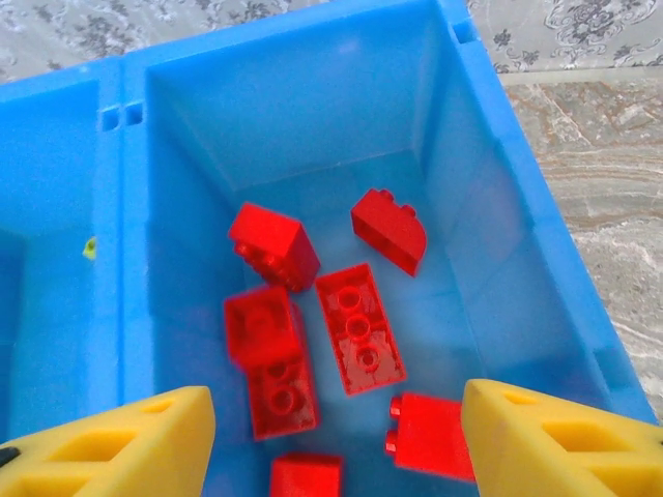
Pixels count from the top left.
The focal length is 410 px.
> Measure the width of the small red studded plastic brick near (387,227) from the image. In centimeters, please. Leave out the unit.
4.6
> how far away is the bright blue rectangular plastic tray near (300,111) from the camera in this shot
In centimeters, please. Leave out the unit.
21.3
